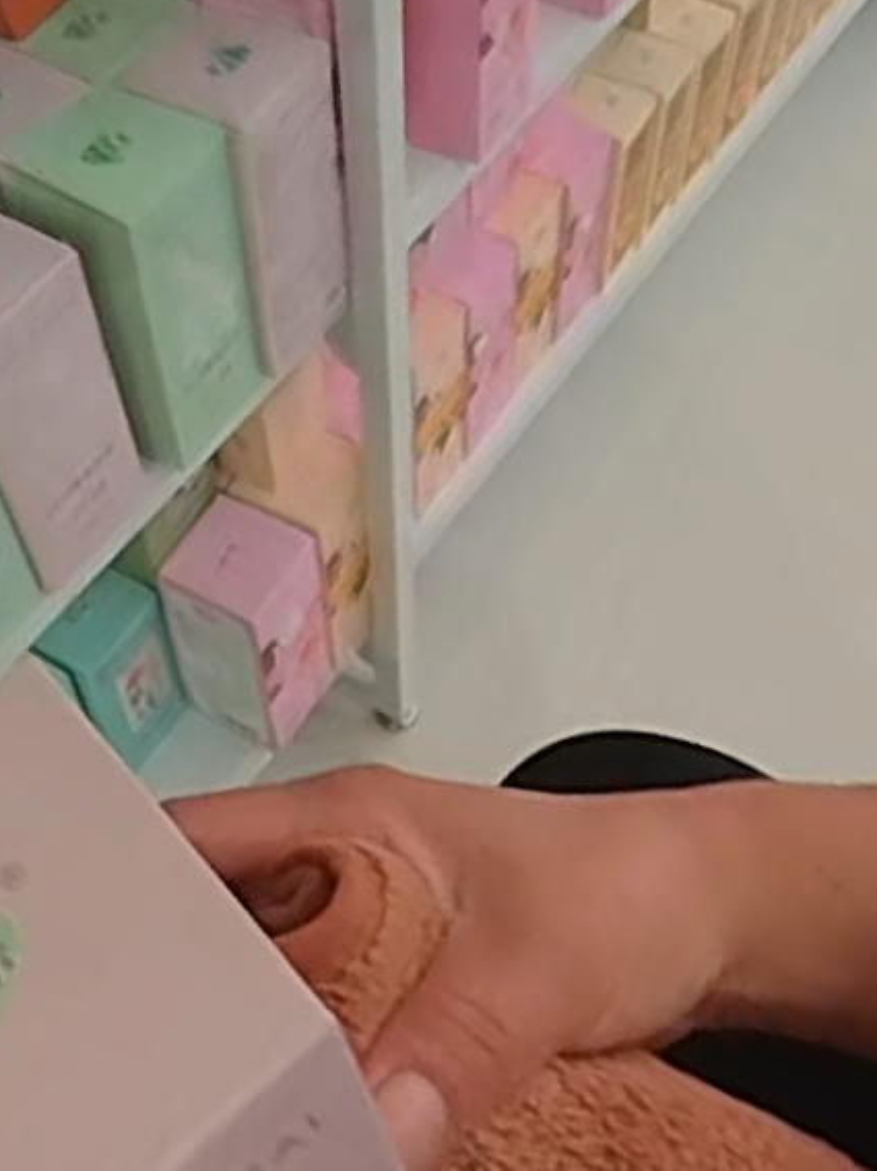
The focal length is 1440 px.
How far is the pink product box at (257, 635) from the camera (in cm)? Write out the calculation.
Edges: (246, 503), (246, 731)
True size ≈ 13.1 cm
Size in the image = 731 − 503 = 228 px
Distance from the camera = focal length × true size / size in the image = 1440 × 13.1 / 228 = 82.7 cm
